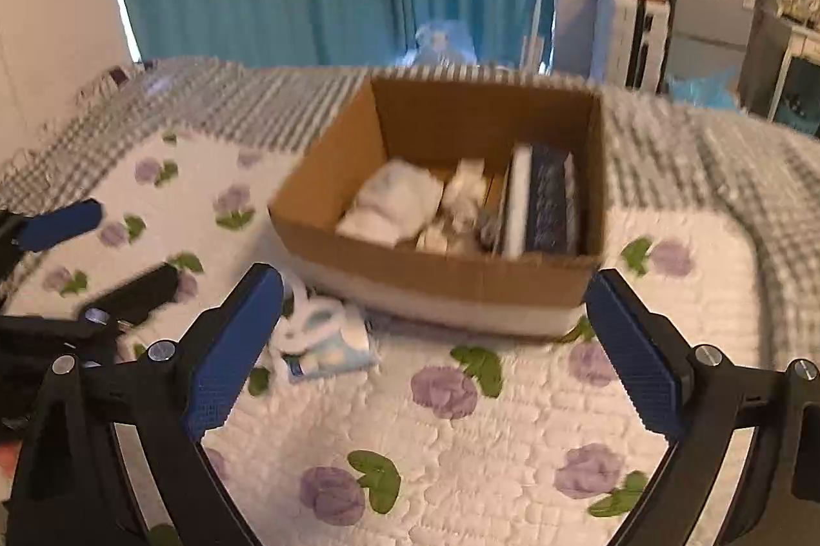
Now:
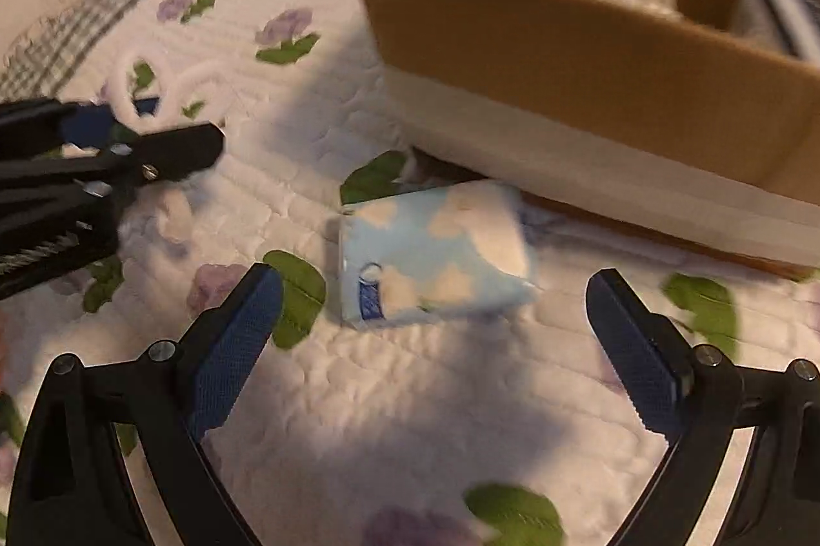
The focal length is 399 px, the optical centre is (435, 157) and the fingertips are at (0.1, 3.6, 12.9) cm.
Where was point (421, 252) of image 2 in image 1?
[318, 341]
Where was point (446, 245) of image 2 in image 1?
[329, 338]
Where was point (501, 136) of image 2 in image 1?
[350, 285]
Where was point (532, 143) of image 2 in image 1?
[360, 287]
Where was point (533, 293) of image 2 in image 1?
[377, 359]
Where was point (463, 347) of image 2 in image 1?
[345, 387]
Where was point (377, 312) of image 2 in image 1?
[299, 371]
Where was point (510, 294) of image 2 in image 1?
[363, 360]
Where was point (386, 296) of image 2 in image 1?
[303, 363]
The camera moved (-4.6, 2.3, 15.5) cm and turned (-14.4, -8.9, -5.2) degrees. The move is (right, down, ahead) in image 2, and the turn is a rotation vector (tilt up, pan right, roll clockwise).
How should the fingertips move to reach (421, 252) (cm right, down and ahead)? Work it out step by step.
Match in image 1: (318, 341)
Lens distortion: too large to triangulate
Depth by eye ≈ 14.3 cm
Right of the camera = (x − centre x) × depth / focal length = (421 − 435) × 14.3 / 399 = -0.5 cm
Down from the camera = (y − centre y) × depth / focal length = (252 − 157) × 14.3 / 399 = 3.4 cm
From the fingertips = (right, down, depth) − fingertips = (-0.5, 3.4, 14.3) − (0.1, 3.6, 12.9) = (-0.6, -0.2, 1.4) cm
Between the fingers? maybe
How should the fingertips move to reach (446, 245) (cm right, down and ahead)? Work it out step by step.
Match in image 1: (329, 338)
Lens distortion: too large to triangulate
Depth by eye ≈ 14.2 cm
Right of the camera = (x − centre x) × depth / focal length = (446 − 435) × 14.2 / 399 = 0.4 cm
Down from the camera = (y − centre y) × depth / focal length = (245 − 157) × 14.2 / 399 = 3.1 cm
From the fingertips = (right, down, depth) − fingertips = (0.4, 3.1, 14.2) − (0.1, 3.6, 12.9) = (0.3, -0.5, 1.3) cm
Between the fingers? maybe
